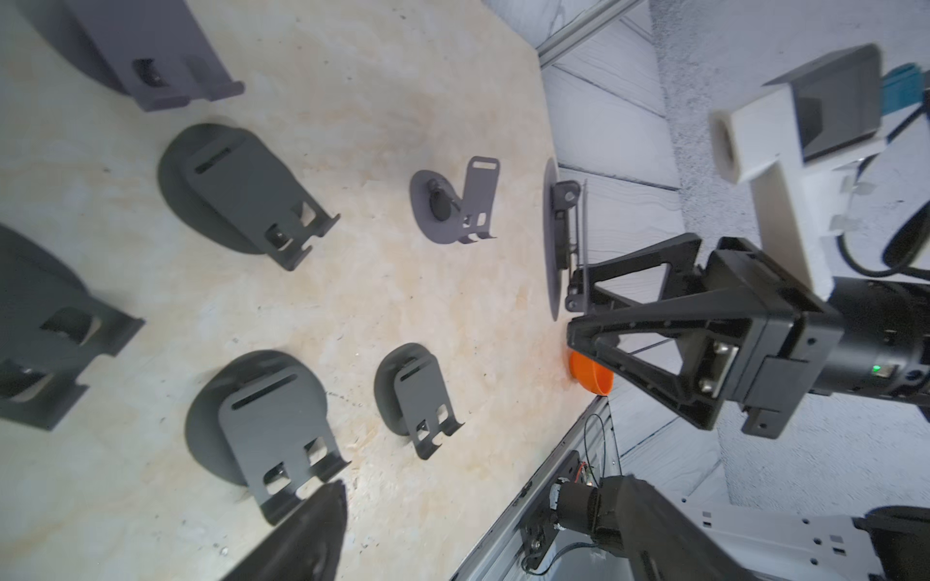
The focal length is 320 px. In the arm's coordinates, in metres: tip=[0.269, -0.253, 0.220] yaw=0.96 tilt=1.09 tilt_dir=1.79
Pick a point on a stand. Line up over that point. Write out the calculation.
Stand: pixel (553, 236)
Going straight down, the gripper lands at: (249, 442)
Offset right in the picture ~ 0.073 m
Offset up in the picture ~ 0.103 m
Picture right, in the arm's axes = (cos(yaw), sin(yaw)) = (cos(0.96), sin(0.96)) = (0.574, 0.819)
Picture up, in the arm's axes = (-sin(yaw), cos(yaw)) = (-0.819, 0.574)
Move = offset right * picture right + offset up * picture up = 0.073 * (0.574, 0.819) + 0.103 * (-0.819, 0.574) = (-0.042, 0.119) m
New position = tip + move = (0.269, -0.253) + (-0.042, 0.119) = (0.227, -0.134) m
Distance to move = sqrt((-0.042)**2 + 0.119**2) = 0.126 m
Lined up already (within 0.02 m)? 0.126 >= 0.02, so no
